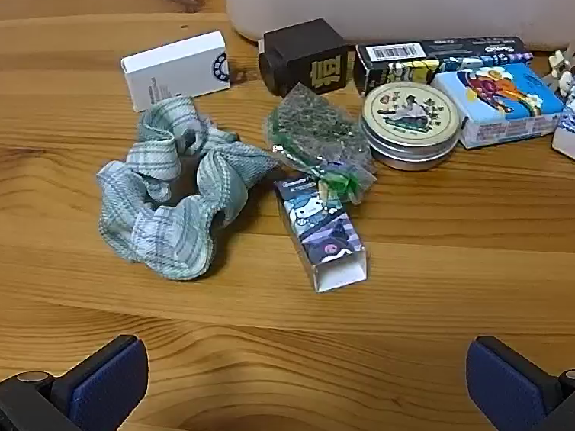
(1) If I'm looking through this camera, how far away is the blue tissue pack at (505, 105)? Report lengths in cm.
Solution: About 29.5 centimeters.
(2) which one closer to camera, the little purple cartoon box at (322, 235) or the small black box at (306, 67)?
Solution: The little purple cartoon box is the nearer one.
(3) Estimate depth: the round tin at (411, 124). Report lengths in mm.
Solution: The depth is 285 millimeters.
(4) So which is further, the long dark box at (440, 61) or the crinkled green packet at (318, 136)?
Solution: The long dark box is farther.
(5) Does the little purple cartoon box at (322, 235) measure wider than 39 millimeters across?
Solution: no
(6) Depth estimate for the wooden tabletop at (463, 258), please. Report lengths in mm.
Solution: Depth: 258 millimeters.
